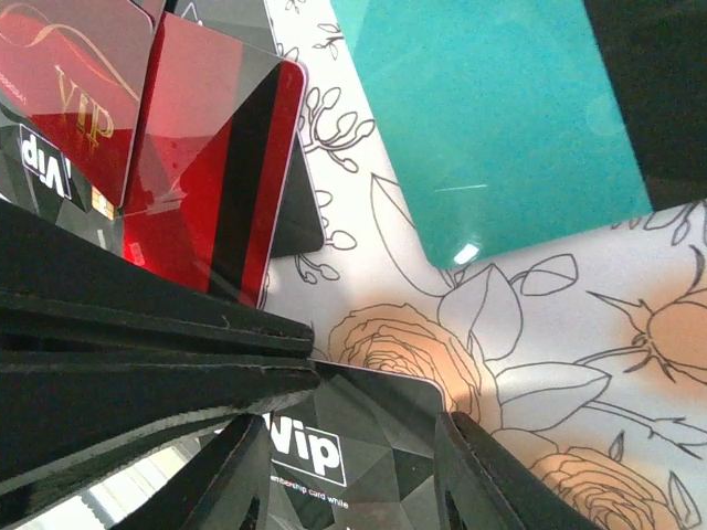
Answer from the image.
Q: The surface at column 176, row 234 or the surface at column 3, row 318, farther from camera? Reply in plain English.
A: Farther: the surface at column 176, row 234
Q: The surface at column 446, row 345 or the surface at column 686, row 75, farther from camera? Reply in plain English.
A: Farther: the surface at column 446, row 345
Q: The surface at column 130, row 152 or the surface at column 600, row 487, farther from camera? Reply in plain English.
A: Farther: the surface at column 130, row 152
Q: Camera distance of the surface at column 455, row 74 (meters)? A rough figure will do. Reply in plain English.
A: 0.07 m from the camera.
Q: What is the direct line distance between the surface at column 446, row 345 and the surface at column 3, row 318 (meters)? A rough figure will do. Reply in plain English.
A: Straight line: 0.07 m.
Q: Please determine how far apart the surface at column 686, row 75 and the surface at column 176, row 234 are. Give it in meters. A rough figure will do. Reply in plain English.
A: Estimated: 0.11 m.
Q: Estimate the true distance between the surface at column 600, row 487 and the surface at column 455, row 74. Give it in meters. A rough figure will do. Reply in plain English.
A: About 0.07 m, straight-line.
